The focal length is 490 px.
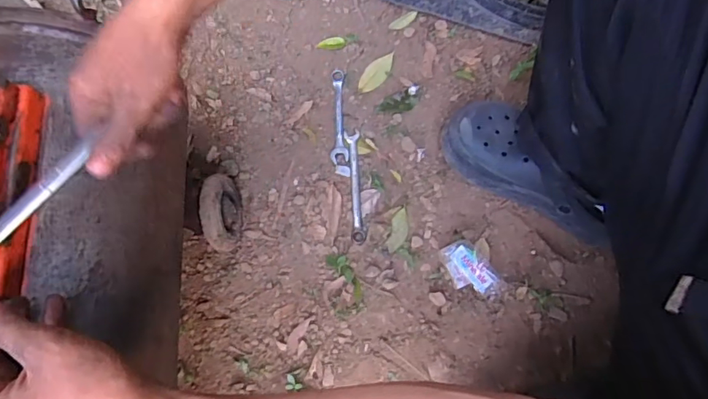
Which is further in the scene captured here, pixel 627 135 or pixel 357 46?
pixel 357 46

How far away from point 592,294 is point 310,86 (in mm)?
479

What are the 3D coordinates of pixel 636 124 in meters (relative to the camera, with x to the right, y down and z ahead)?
(0.222, -0.059, 0.383)

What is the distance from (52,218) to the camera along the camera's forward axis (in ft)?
1.200

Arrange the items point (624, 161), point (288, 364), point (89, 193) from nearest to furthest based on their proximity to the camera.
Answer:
point (89, 193) < point (624, 161) < point (288, 364)

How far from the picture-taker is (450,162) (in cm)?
66.8

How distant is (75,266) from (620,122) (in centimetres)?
44.3

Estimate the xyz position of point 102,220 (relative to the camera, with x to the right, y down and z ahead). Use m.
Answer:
(-0.199, 0.016, 0.389)

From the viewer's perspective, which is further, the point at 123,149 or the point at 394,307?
the point at 394,307

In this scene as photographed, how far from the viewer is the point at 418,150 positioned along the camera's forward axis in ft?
2.273

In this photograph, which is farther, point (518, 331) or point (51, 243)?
point (518, 331)

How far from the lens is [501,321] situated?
24.34 inches

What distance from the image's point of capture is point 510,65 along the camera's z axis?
2.394ft

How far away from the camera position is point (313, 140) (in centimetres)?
69.8

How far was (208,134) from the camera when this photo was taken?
27.59 inches

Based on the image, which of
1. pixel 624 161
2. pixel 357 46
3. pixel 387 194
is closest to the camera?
pixel 624 161

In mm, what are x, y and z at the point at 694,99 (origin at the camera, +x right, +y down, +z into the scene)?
(234, -69, 335)

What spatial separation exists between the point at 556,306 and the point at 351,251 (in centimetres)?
26.9

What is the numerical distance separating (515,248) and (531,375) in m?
0.154

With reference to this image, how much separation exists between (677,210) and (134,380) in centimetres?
39.7

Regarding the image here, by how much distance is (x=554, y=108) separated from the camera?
1.764ft

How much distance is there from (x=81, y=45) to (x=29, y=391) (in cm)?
28.7

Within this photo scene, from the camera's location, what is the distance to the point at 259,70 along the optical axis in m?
0.729
